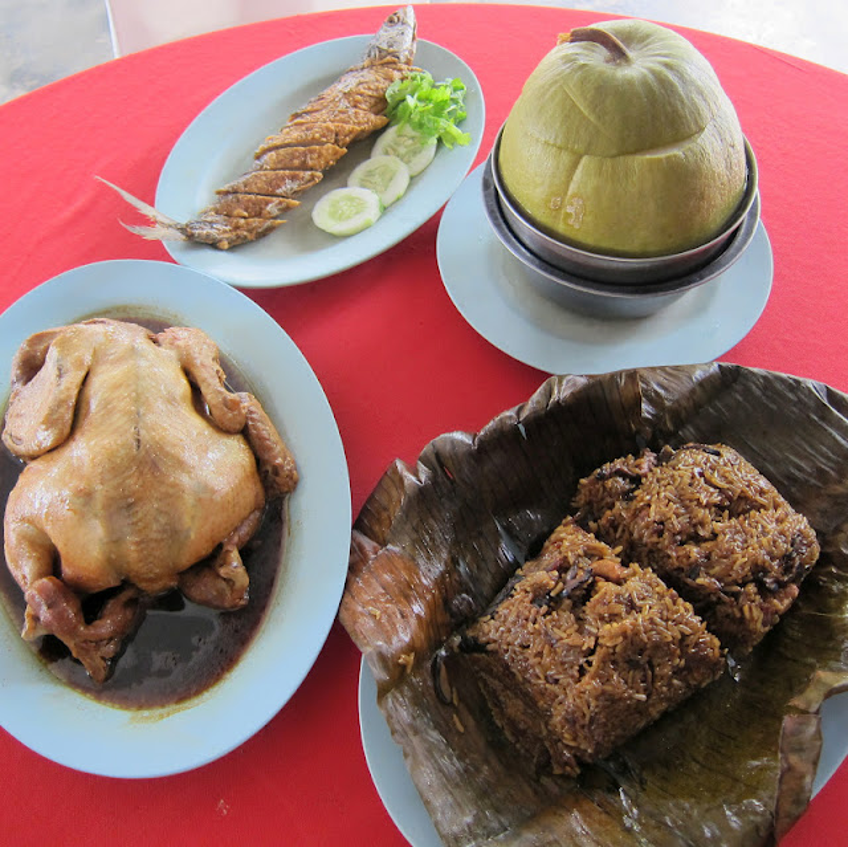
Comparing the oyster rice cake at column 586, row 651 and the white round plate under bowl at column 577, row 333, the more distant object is the white round plate under bowl.
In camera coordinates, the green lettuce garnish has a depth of 90 centimetres.
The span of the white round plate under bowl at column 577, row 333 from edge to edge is 24 centimetres.
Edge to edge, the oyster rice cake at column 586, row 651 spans 14 centimetres.
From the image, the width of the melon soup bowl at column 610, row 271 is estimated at 16 centimetres.
